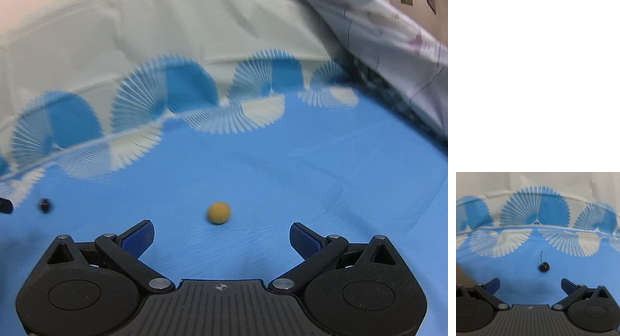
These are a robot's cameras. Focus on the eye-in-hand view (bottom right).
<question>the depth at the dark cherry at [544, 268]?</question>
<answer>23.9 cm</answer>
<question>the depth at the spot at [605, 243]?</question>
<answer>33.5 cm</answer>
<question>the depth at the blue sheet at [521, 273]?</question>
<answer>23.9 cm</answer>
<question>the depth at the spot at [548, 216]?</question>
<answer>33.0 cm</answer>
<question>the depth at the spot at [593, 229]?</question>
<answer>37.3 cm</answer>
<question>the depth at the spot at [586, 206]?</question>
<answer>31.0 cm</answer>
